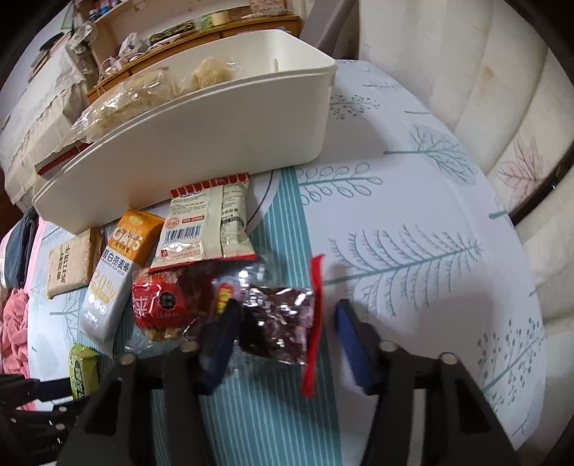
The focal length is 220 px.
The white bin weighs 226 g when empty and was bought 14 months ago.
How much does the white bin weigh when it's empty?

The white bin weighs 226 g when empty.

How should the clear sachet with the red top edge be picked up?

Gently, by its edge

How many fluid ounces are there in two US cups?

There are 16 US fluid ounces in two US cups.

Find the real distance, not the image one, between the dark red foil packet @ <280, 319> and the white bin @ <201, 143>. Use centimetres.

12.1 cm

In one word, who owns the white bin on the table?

Unknown

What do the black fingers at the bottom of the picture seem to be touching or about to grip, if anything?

They are at a small, shiny dark packet with a red edge.

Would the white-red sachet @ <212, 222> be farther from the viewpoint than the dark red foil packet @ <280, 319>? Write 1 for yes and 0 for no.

1

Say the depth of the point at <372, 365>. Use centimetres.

6.8 cm

